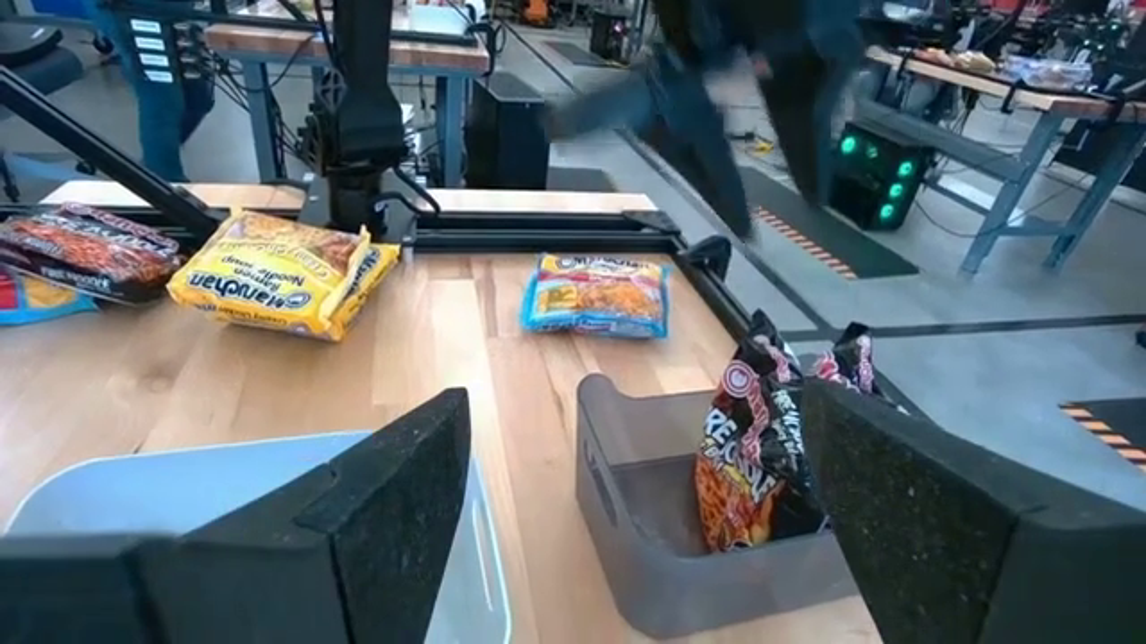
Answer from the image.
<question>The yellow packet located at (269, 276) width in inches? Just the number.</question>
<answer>4.9</answer>
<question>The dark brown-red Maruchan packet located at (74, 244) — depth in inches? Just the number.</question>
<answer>18.7</answer>
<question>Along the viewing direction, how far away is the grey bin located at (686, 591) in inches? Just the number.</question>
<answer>11.2</answer>
